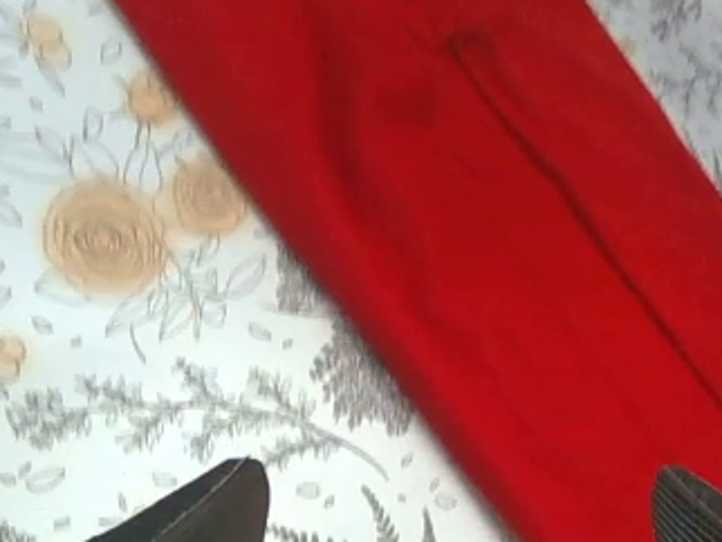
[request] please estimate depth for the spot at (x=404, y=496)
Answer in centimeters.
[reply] That's 33.1 centimeters.
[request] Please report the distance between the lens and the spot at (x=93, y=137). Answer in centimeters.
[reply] About 31.2 centimeters from the camera.
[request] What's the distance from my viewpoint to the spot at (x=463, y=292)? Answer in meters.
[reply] 0.365 meters, roughly.
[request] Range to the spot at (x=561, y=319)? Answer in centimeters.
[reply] I'd estimate 39.1 centimeters.
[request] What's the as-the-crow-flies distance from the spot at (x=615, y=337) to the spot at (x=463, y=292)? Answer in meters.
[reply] Estimated: 0.091 meters.
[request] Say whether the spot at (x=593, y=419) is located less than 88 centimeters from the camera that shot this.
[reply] yes
